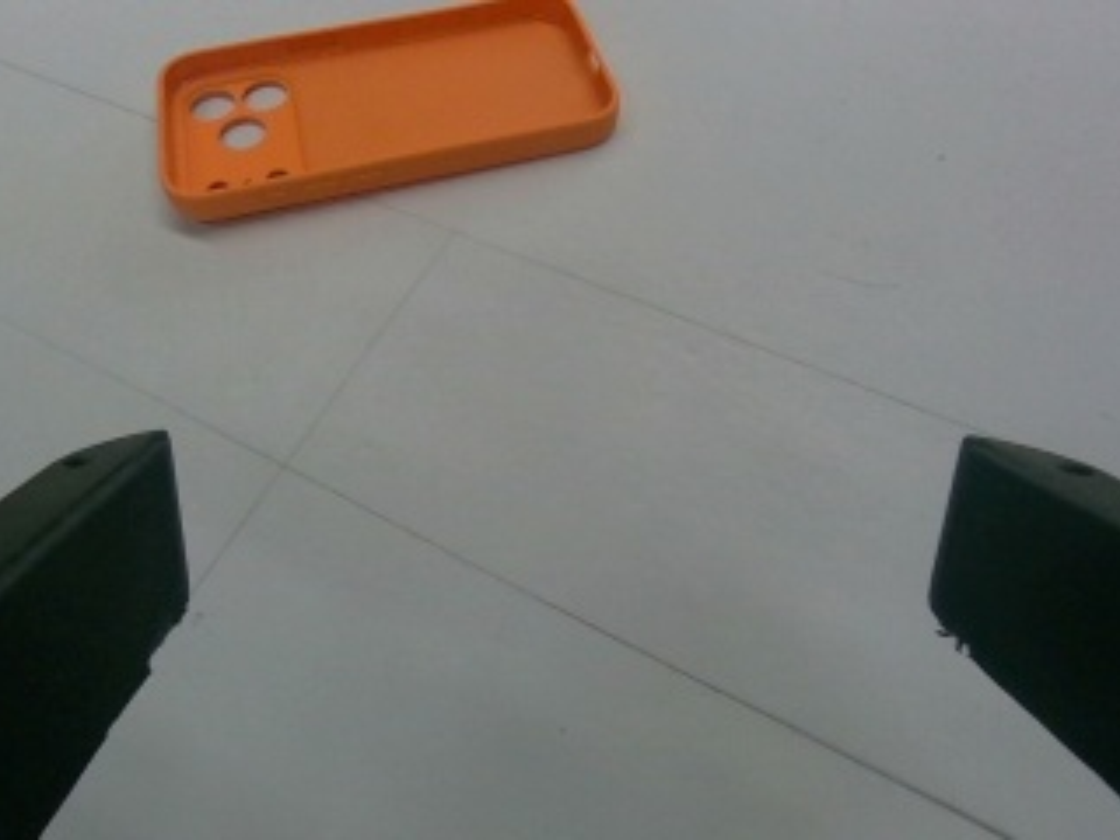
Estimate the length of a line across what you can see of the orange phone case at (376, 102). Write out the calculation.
True size ≈ 15.8 cm
Edge pixels: (162, 144), (599, 59)
Apparent size = √((599 - 162)² + (144 - 59)²) = 445 px
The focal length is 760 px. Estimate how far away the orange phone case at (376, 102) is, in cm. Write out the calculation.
Depth = focal length × true size / apparent size = 760 × 15.8 / 445 = 27.0 cm
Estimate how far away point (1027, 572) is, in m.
0.079
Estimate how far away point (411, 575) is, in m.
0.192
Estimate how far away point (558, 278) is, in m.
0.232
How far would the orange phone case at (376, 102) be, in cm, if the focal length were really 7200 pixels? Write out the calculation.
Depth = focal length × true size / apparent size = 7200 × 15.8 / 445 = 255.6 cm
